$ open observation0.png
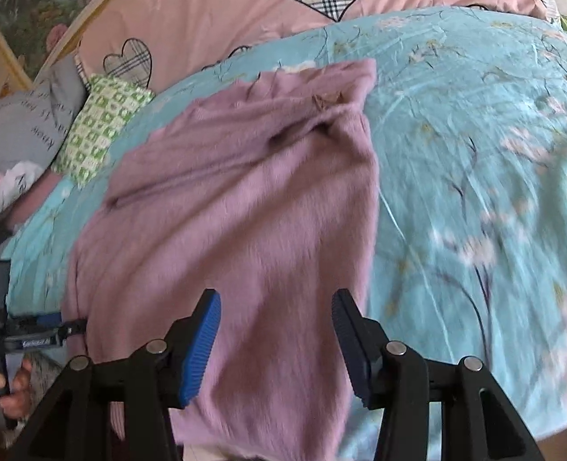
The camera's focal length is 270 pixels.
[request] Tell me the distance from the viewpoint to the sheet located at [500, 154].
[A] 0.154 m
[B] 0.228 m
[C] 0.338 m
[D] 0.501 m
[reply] A
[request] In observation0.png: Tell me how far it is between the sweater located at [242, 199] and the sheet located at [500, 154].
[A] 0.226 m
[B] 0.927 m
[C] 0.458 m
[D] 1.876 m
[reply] A
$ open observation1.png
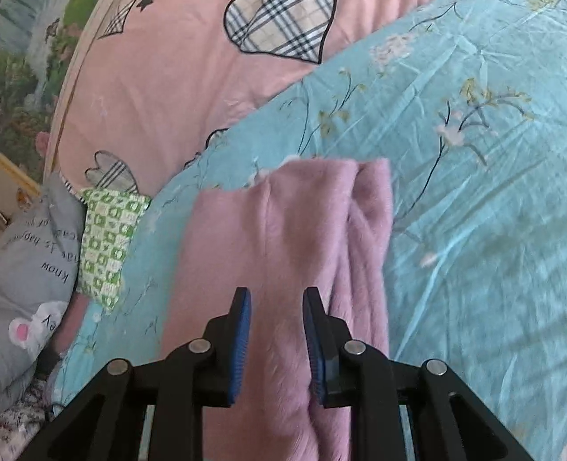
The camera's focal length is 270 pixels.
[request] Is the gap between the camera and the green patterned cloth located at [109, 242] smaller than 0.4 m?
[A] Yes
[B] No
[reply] B
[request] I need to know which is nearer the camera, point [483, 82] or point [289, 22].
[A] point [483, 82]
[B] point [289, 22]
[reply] A
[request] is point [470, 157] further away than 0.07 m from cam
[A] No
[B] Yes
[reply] B
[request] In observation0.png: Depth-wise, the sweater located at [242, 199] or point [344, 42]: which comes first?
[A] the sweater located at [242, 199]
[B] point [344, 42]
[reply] A
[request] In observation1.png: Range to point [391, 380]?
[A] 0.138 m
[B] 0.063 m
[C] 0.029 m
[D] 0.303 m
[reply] B
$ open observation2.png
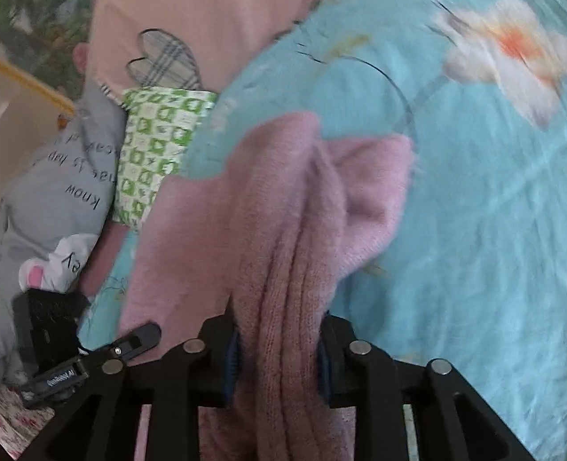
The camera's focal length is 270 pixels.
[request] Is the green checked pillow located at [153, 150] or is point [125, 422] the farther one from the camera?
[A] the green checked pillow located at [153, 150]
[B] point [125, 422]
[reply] A
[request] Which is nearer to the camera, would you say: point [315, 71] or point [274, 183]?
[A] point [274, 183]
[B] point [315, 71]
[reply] A
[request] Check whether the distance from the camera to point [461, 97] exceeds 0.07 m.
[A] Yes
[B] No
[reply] A
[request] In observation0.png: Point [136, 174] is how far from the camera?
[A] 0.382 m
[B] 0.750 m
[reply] A
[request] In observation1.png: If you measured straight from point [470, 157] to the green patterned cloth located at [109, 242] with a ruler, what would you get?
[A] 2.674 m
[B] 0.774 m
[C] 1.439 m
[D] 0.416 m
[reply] B
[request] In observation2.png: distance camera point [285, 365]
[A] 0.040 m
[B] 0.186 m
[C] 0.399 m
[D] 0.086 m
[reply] D
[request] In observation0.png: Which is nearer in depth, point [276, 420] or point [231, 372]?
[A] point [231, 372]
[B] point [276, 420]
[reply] B
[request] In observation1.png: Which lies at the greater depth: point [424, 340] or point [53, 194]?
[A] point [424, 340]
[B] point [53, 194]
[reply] B
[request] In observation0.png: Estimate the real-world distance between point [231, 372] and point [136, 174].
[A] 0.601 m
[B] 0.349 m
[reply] B
